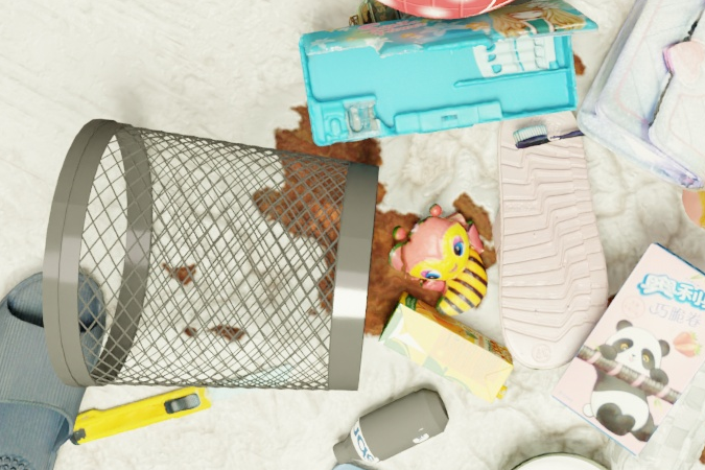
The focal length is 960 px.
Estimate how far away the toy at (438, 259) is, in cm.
86.5
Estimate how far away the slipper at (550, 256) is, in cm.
85.3
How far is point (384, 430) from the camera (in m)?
0.866
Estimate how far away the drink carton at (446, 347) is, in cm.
87.0
